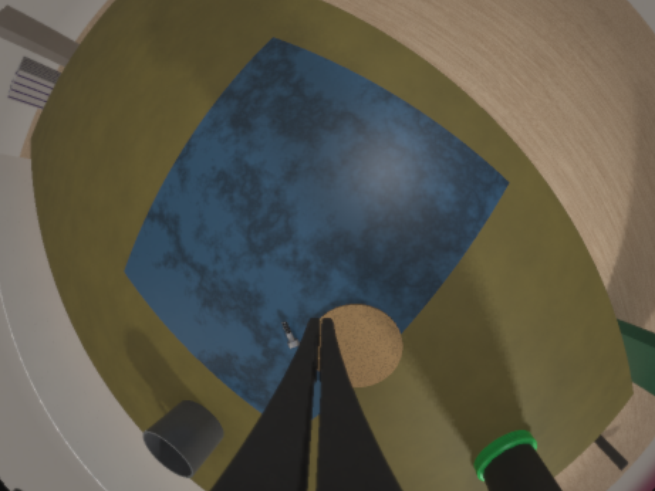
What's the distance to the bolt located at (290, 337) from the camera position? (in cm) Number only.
22.7
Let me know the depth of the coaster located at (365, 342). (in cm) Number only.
22.1
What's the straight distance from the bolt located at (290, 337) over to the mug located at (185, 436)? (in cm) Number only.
19.0
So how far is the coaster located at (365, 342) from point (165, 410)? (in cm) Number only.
33.5
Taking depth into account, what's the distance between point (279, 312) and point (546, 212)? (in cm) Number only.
28.9
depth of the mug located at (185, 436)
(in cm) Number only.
20.5
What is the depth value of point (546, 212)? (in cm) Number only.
19.0
